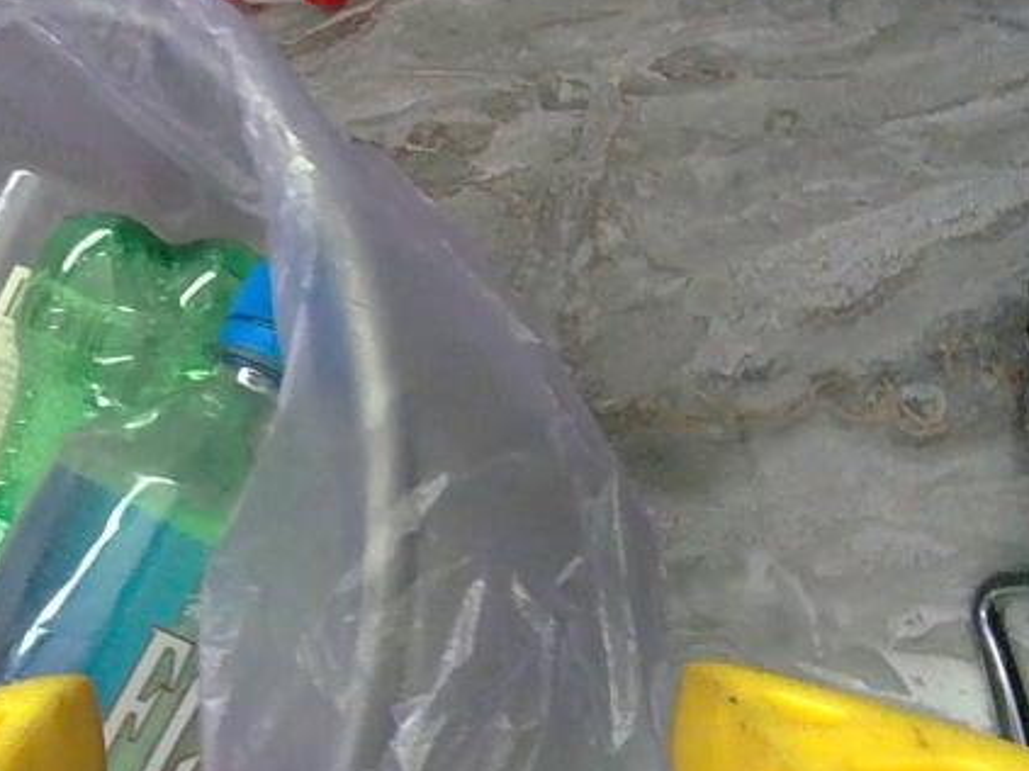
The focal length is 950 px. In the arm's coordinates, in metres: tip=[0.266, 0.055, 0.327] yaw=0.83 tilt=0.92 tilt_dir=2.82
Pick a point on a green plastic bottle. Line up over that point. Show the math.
Green plastic bottle: at (122, 307)
Where the gripper would land: (557, 717)
Error right in the picture ~ -0.095 m
Error up in the picture ~ 0.087 m
Picture right, in the arm's axes = (cos(yaw), sin(yaw)) = (cos(0.83), sin(0.83)) = (0.675, 0.738)
Picture up, in the arm's axes = (-sin(yaw), cos(yaw)) = (-0.738, 0.675)
Move = error right * picture right + error up * picture up = -0.095 * (0.675, 0.738) + 0.087 * (-0.738, 0.675) = (-0.128, -0.011) m
New position = tip + move = (0.266, 0.055) + (-0.128, -0.011) = (0.138, 0.044) m
Length of the move = sqrt((-0.128)**2 + (-0.011)**2) = 0.128 m
Lined up to begin with (within 0.02 m)? 0.128 >= 0.02, so no
